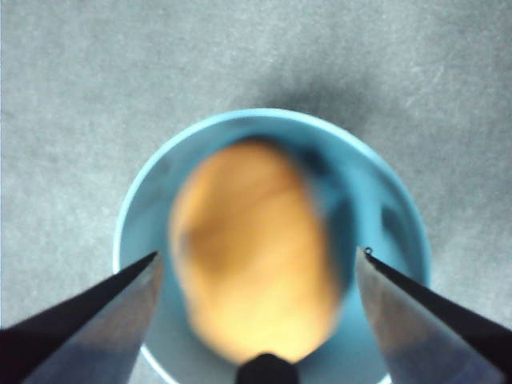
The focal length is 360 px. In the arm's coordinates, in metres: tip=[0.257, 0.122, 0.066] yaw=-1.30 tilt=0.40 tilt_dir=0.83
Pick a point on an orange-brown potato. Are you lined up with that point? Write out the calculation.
Orange-brown potato: pixel (252, 252)
Where the gripper would land: (262, 260)
Gap right in the image ~ -0.003 m
Gap up in the image ~ 0.003 m
Image right, in the arm's axes = (cos(yaw), sin(yaw)) = (cos(-1.30), sin(-1.30)) = (0.267, -0.964)
Image up, in the arm's axes = (-sin(yaw), cos(yaw)) = (0.964, 0.267)
Move = gap right * image right + gap up * image up = -0.003 * (0.267, -0.964) + 0.003 * (0.964, 0.267) = (0.002, 0.004) m
Target = tip + move = (0.257, 0.122) + (0.002, 0.004) = (0.259, 0.126) m
Length of the move = sqrt(0.002**2 + 0.004**2) = 0.004 m
Lined up (within 0.02 m)? 0.004 < 0.02, so yes
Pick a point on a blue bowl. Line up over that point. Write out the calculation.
Blue bowl: pixel (384, 208)
Where the gripper would land: (262, 260)
Gap right in the image ~ 0.045 m
Gap up in the image ~ 0.019 m
Image right, in the arm's axes = (cos(yaw), sin(yaw)) = (cos(-1.30), sin(-1.30)) = (0.267, -0.964)
Image up, in the arm's axes = (-sin(yaw), cos(yaw)) = (0.964, 0.267)
Move = gap right * image right + gap up * image up = 0.045 * (0.267, -0.964) + 0.019 * (0.964, 0.267) = (0.030, -0.038) m
Target = tip + move = (0.257, 0.122) + (0.030, -0.038) = (0.287, 0.084) m
Length of the move = sqrt(0.030**2 + (-0.038)**2) = 0.048 m
Lined up before moving (within 0.02 m)? 0.048 >= 0.02, so no
